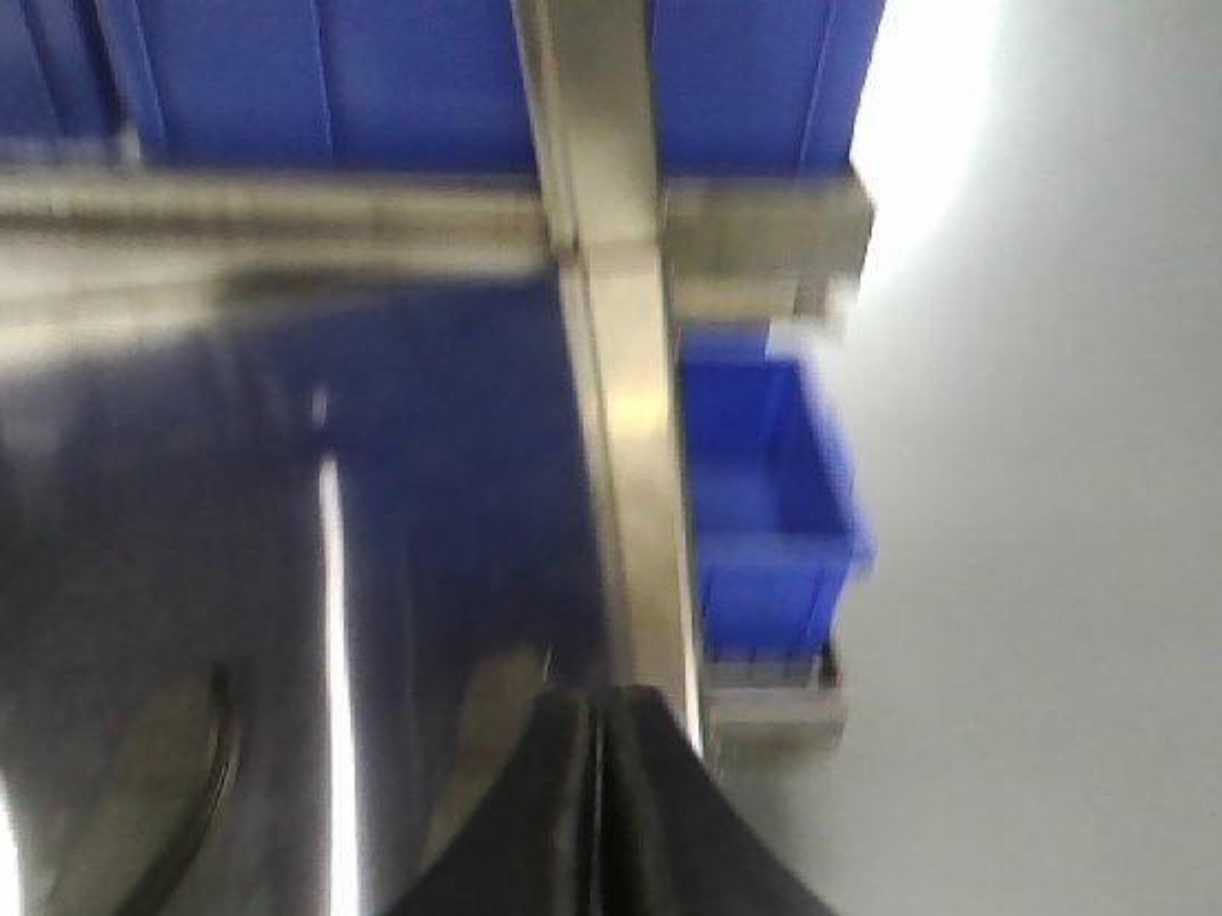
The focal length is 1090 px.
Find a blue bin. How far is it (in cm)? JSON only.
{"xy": [790, 582], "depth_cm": 104.4}
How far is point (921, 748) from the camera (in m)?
1.318
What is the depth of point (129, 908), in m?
0.338
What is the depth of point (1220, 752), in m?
1.269
